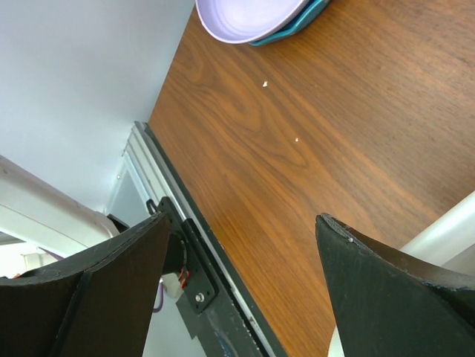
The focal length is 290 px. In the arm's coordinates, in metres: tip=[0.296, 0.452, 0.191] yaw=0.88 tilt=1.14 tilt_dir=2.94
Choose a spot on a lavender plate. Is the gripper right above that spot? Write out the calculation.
Lavender plate: pixel (233, 21)
Spot straight below the gripper: (374, 209)
Error right in the picture: about -0.157 m
Error up in the picture: about 0.234 m
Picture right, in the arm's axes = (cos(yaw), sin(yaw)) = (cos(0.88), sin(0.88)) = (0.637, 0.771)
Picture up, in the arm's axes = (-sin(yaw), cos(yaw)) = (-0.771, 0.637)
Move = error right * picture right + error up * picture up = -0.157 * (0.637, 0.771) + 0.234 * (-0.771, 0.637) = (-0.280, 0.028) m
Target = tip + move = (0.296, 0.452) + (-0.280, 0.028) = (0.016, 0.480) m
Distance to move = sqrt((-0.280)^2 + 0.028^2) = 0.281 m
Lined up (within 0.02 m)? 0.281 >= 0.02, so no
